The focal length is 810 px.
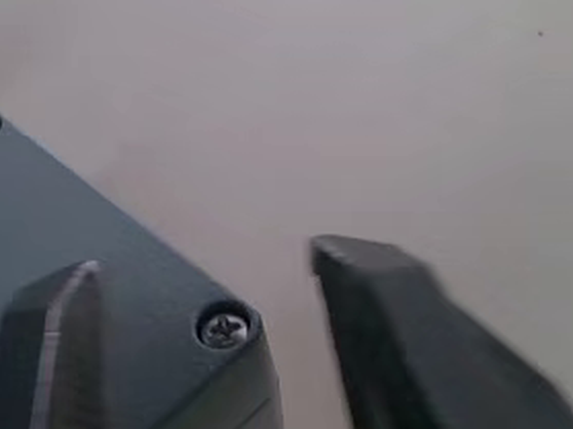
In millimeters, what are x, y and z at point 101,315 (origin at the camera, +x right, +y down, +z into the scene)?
(-24, 13, 101)

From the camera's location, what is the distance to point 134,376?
97 millimetres

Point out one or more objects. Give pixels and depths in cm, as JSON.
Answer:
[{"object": "screw", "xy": [224, 327], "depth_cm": 10.1}]

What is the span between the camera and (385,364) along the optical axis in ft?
0.253

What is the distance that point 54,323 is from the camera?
0.272 ft

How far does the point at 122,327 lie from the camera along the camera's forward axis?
102mm

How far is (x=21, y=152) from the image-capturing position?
13.0 centimetres

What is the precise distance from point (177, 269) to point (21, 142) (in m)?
0.043

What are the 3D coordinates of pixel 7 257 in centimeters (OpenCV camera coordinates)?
(-4.3, 0.7, 11.7)

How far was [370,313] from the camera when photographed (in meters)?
0.084

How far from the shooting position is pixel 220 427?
10.7 cm

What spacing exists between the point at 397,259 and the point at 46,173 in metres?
0.062

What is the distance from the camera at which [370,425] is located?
0.081 m
